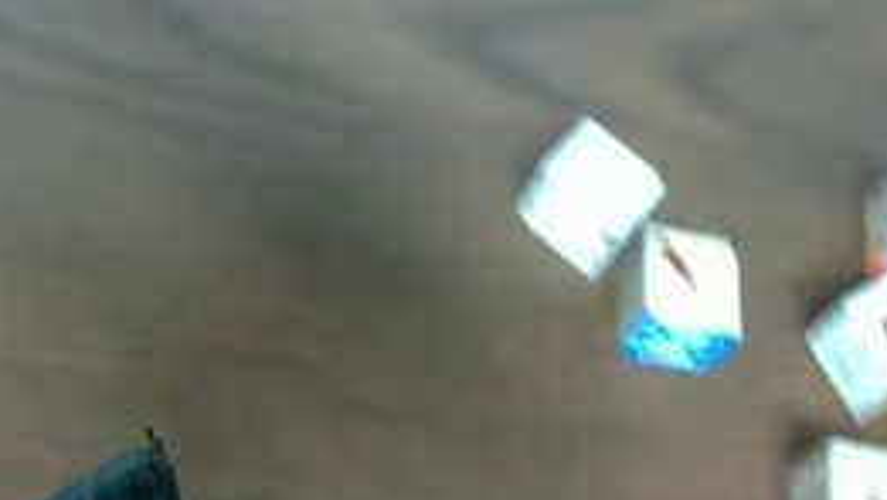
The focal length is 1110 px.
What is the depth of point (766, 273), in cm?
39.4
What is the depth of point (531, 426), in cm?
33.0
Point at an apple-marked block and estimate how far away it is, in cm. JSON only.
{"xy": [681, 260], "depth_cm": 34.7}
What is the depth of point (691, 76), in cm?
43.8
